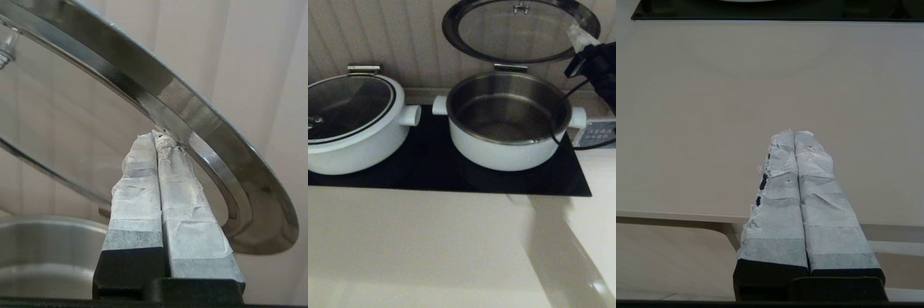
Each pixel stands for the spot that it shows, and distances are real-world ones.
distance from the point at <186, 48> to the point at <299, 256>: 27.8 cm
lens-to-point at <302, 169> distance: 31.2 cm
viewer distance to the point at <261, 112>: 31.5 cm
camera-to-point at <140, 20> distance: 33.9 cm
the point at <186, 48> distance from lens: 32.8 cm
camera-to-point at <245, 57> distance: 30.7 cm
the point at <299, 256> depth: 33.4 cm
